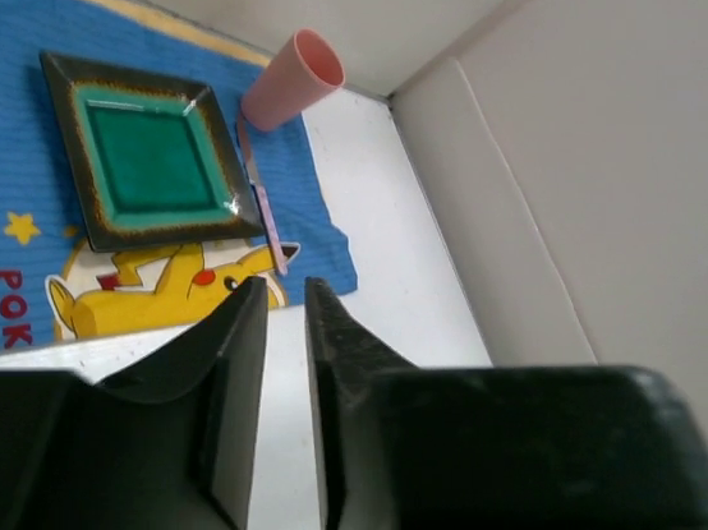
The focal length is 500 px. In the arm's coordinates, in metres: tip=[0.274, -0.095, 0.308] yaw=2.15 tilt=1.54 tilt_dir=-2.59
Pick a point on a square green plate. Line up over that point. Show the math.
Square green plate: at (159, 175)
Going straight down, the gripper lands at: (1, 457)
Error right in the picture ≈ 0.056 m
Error up in the picture ≈ 0.279 m
Picture right, in the arm's axes = (cos(yaw), sin(yaw)) = (cos(2.15), sin(2.15)) = (-0.547, 0.837)
Picture up, in the arm's axes = (-sin(yaw), cos(yaw)) = (-0.837, -0.547)
Move = error right · picture right + error up · picture up = 0.056 · (-0.547, 0.837) + 0.279 · (-0.837, -0.547) = (-0.264, -0.106) m
Target = tip + move = (0.274, -0.095) + (-0.264, -0.106) = (0.010, -0.201) m
Distance to move = √((-0.264)² + (-0.106)²) = 0.284 m
Lined up before the move (within 0.02 m)? 0.284 ≥ 0.02, so no
